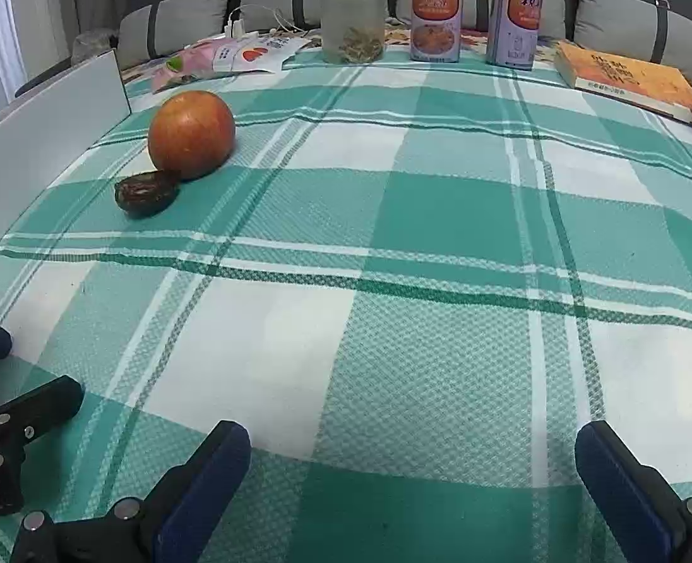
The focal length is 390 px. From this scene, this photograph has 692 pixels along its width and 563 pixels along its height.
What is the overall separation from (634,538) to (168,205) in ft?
0.931

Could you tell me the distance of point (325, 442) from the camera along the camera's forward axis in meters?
0.124

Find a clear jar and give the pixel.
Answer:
[352,20]

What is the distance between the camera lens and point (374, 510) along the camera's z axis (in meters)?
0.105

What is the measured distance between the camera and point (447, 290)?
0.539 feet

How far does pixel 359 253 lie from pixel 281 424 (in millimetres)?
90

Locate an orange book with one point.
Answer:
[632, 83]

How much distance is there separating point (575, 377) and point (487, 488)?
57mm

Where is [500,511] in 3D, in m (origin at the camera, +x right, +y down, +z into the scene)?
(0.046, 0.071, 0.098)

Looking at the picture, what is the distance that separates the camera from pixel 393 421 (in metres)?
0.126

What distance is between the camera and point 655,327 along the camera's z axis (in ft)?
0.440

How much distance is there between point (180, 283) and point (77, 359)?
2.73 inches

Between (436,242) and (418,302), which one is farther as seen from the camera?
(436,242)

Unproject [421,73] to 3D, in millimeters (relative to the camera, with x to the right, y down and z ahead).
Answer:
(76, -238, 392)

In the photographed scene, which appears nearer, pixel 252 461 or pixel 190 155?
pixel 252 461

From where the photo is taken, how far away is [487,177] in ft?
0.738

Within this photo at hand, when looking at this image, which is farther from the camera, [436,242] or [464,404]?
[436,242]

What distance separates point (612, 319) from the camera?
0.464 ft

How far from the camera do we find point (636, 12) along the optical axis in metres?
0.748
